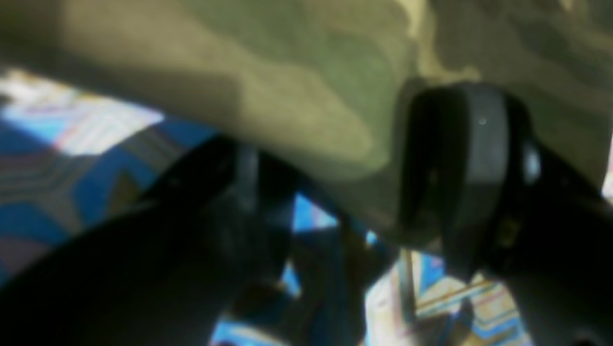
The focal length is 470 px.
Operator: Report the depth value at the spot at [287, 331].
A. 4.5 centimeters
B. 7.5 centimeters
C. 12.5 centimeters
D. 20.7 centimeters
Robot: C
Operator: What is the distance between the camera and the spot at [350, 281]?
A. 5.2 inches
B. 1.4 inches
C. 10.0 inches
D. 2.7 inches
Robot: A
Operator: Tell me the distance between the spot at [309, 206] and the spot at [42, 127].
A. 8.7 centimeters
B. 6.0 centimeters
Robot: B
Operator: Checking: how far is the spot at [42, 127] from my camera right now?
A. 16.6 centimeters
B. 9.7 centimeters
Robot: B
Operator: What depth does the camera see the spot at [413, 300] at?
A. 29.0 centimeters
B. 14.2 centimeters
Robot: B
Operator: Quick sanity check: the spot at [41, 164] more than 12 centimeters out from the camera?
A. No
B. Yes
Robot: A
